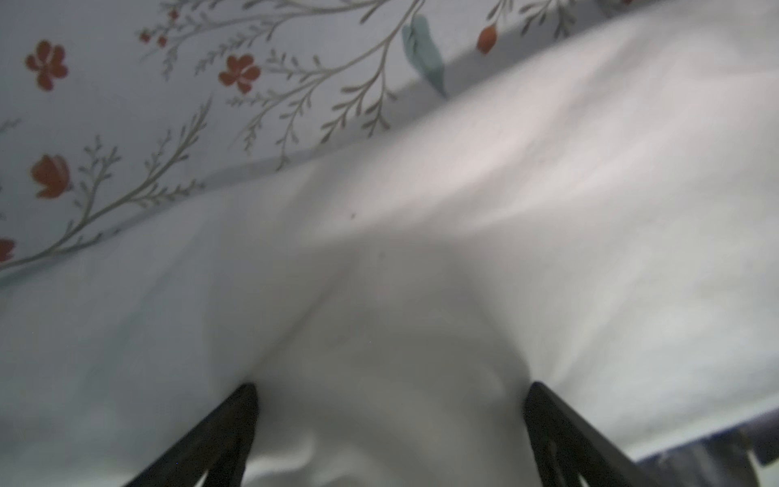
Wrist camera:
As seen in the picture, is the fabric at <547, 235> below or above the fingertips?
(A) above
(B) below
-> A
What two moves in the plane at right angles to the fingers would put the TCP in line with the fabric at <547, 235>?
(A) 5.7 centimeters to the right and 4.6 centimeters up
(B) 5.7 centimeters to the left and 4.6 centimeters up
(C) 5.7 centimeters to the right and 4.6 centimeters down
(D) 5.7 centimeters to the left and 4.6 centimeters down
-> A
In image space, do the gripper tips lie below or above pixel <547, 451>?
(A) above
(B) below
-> A
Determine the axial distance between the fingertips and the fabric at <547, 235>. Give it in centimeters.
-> 2.6 centimeters.
